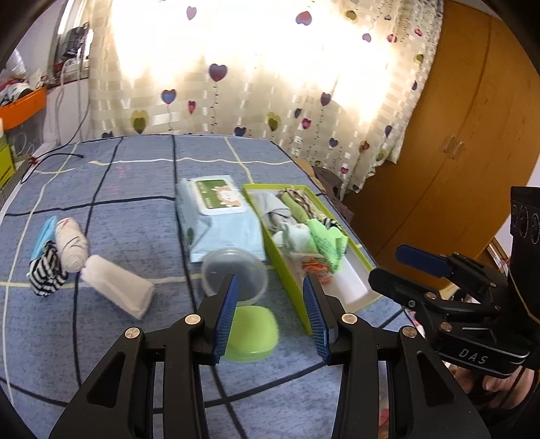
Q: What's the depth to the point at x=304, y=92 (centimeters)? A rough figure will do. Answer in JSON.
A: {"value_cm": 63}
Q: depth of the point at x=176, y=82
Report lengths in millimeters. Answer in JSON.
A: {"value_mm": 454}
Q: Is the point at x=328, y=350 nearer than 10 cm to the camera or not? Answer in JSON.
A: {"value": true}
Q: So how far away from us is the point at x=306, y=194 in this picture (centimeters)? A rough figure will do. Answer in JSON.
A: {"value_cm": 46}
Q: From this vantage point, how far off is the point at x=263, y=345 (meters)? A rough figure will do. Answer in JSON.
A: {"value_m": 0.17}
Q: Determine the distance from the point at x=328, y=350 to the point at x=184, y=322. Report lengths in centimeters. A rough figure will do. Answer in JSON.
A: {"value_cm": 6}
